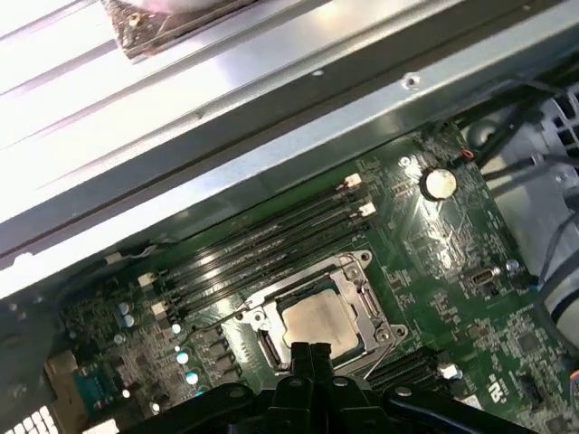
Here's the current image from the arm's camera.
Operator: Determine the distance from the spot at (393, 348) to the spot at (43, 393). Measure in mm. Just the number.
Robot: 216
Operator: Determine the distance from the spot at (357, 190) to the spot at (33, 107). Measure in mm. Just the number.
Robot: 253
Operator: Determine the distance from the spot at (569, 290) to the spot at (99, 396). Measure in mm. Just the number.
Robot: 332
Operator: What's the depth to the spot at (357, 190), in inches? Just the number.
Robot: 9.0
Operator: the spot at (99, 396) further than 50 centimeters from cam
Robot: Nope.
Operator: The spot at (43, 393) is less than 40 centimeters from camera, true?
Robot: Yep.
